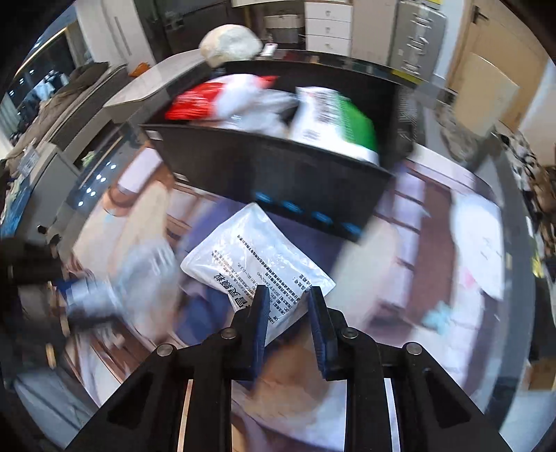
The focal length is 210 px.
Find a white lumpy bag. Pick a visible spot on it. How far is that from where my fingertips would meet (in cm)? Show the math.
Where the fingertips would meet: at (289, 299), depth ≈ 12.9 cm
White lumpy bag: at (246, 253), depth ≈ 14.3 cm
Forward = object depth - fingertip depth = 14.3 - 12.9 = 1.4 cm
Right of the fingertips ≈ -2.9 cm
Down from the fingertips ≈ -2.8 cm
Distance = sqrt(forward^2 + right^2 + down^2) = sqrt(1.4^2 + (-2.9)^2 + (-2.8)^2) = 4.3 cm
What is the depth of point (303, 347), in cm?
12.6
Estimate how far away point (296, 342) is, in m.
0.127
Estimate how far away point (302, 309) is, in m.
0.130
